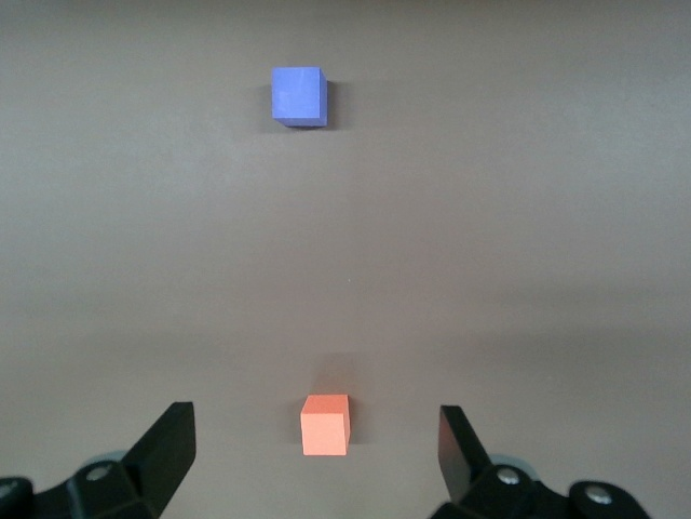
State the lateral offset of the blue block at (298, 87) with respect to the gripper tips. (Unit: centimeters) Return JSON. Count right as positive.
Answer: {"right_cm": -5}
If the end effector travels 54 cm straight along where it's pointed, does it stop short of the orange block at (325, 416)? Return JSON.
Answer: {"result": false}
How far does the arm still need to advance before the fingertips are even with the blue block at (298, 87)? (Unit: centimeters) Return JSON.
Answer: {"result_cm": 38}
